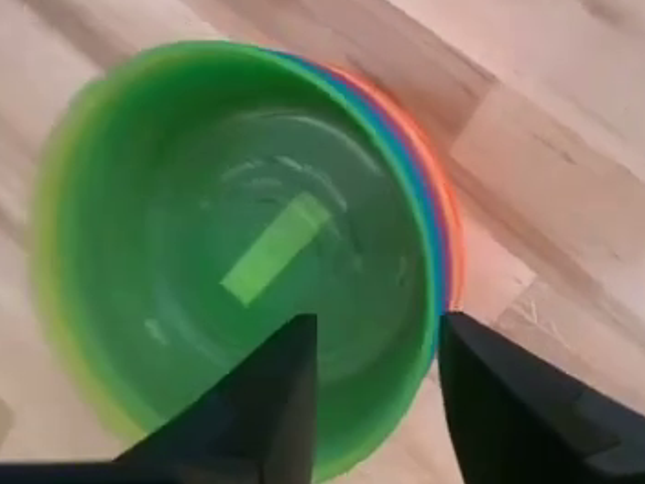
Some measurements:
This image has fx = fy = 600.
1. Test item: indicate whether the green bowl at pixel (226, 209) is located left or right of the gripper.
left
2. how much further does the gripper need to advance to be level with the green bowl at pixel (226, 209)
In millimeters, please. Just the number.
90
